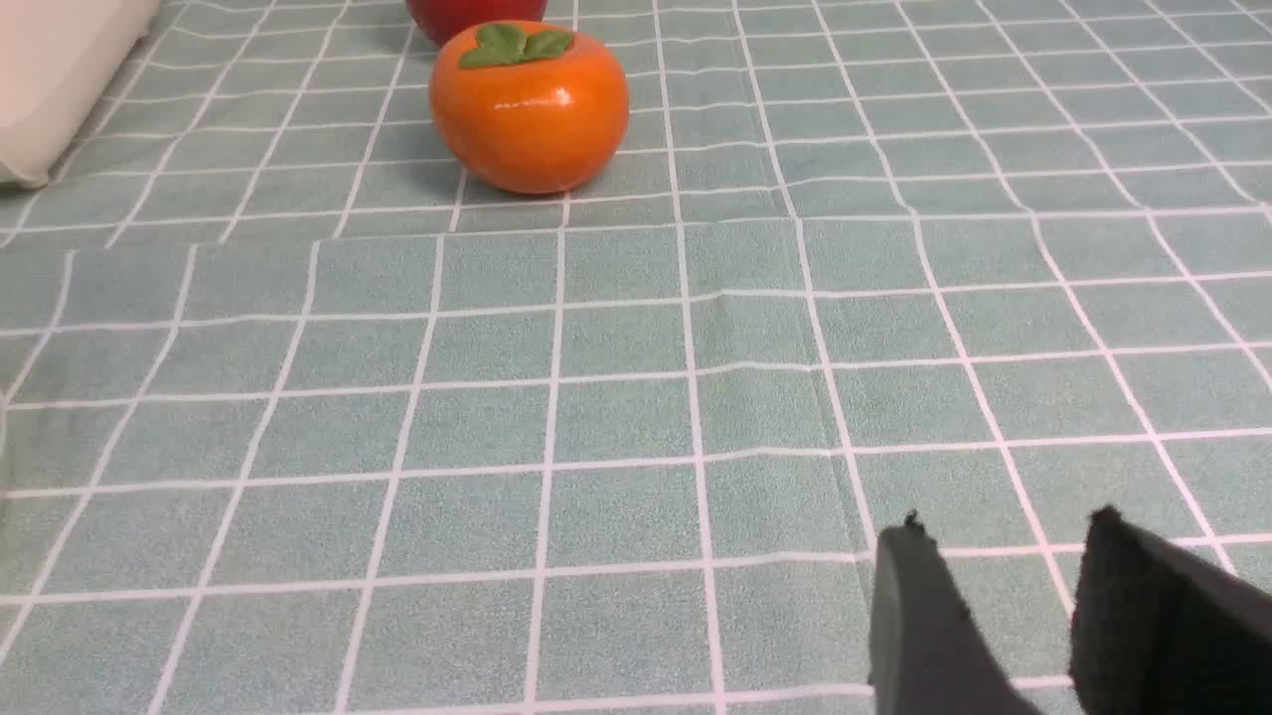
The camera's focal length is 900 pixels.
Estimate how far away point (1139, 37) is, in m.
0.503
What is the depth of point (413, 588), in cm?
25.5
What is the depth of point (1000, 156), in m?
0.417
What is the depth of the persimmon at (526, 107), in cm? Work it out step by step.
Physical span ≈ 8.2 cm
Edges: (430, 107), (628, 107)
Span in the image = 628 - 430 = 198 px
Distance = focal length × physical span / span in the image = 900 × 8.2 / 198 = 37.3 cm
